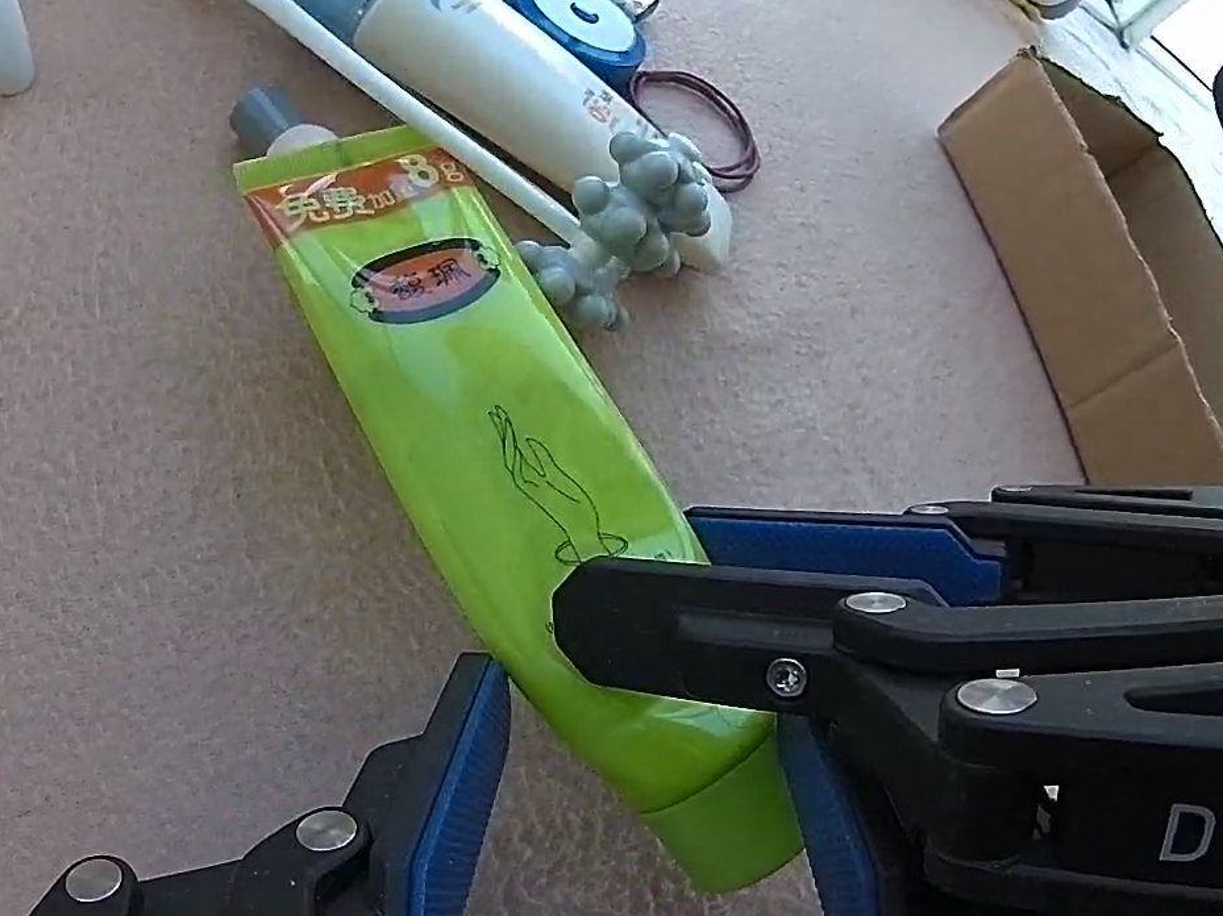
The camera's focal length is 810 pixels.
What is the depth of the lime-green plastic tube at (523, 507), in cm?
13.8
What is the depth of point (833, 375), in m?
0.239
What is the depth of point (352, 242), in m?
0.134
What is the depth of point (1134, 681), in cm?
6.1
